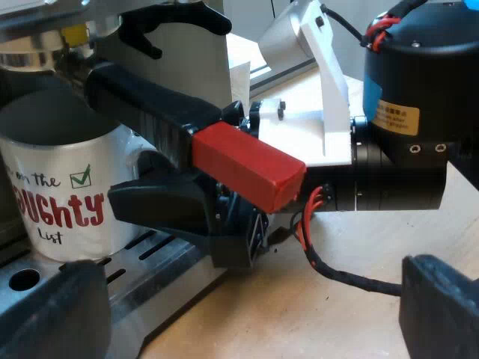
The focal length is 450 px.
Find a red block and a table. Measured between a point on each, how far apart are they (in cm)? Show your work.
Red block: pixel (248, 164), depth ≈ 17.6 cm
Table: pixel (300, 322), depth ≈ 35.0 cm
Gap in the image plane ≈ 11.9 cm
Depth gap = 35.0 − 17.6 = 17.4 cm
Distance = √(gap in the image plane² + depth gap²) = √(11.9² + 17.4²) = 21.1 cm
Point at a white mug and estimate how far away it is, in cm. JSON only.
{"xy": [60, 195], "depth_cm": 27.2}
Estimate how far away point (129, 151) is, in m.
0.286
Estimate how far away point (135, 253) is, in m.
0.322
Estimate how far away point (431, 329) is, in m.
0.101
